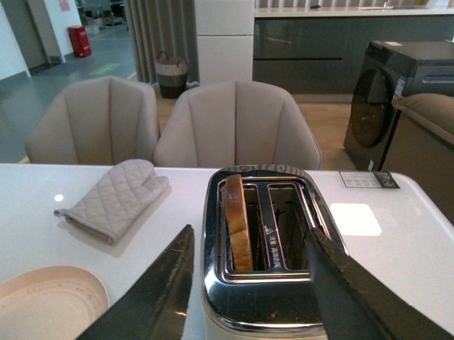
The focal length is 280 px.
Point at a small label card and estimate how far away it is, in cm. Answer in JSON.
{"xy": [367, 179], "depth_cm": 74.1}
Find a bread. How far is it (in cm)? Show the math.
Position in the image: (237, 224)
Edges: (227, 225), (247, 222)
Span in the image = √((247 − 227)² + (225 − 222)²) = 20 px
Real span ≈ 2.2 cm
Distance from the camera = focal length × real span / span in the image = 280 × 2.2 / 20 = 30.8 cm
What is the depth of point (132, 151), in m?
0.983
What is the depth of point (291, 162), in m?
0.891
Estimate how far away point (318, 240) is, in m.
0.090
